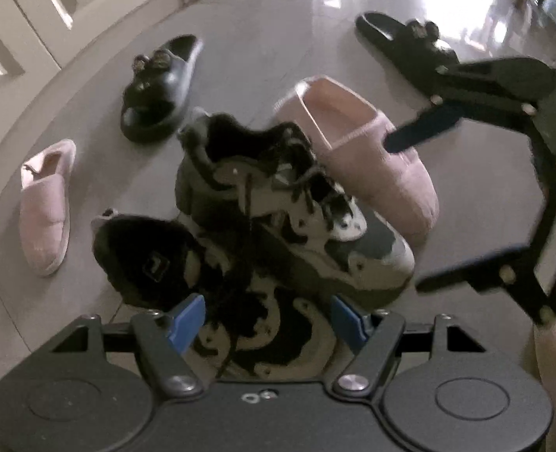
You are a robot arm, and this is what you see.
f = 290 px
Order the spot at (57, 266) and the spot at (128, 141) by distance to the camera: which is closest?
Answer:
the spot at (57, 266)
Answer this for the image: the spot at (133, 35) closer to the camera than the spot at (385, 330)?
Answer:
no
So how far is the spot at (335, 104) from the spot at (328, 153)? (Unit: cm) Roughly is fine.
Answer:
9cm
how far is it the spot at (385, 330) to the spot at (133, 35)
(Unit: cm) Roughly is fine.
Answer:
74cm
